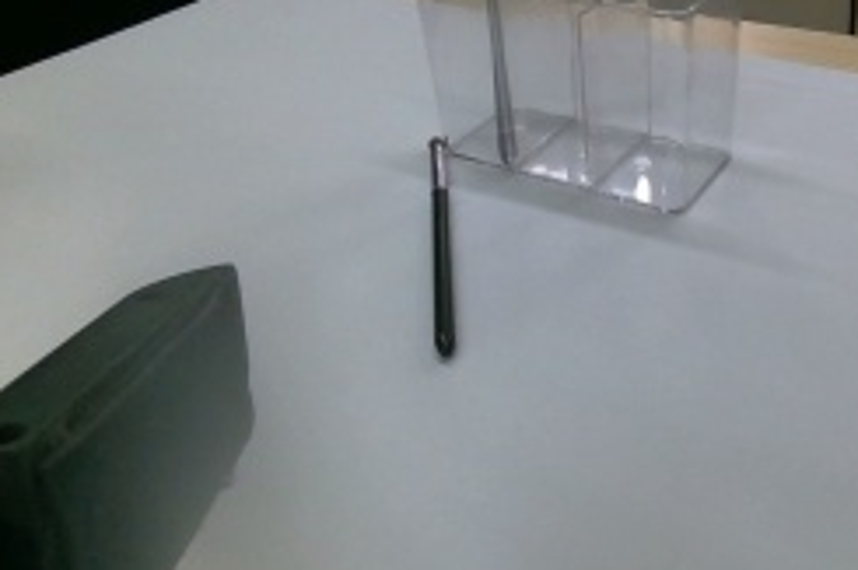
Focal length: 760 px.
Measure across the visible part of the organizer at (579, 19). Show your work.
Real size ≈ 13.1 cm
Edges: (429, 53), (734, 70)
Apparent size = √((734 - 429)² + (70 - 53)²) = 305 px
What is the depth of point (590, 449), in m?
0.22
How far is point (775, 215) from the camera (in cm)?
30.6
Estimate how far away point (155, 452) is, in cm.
6.4
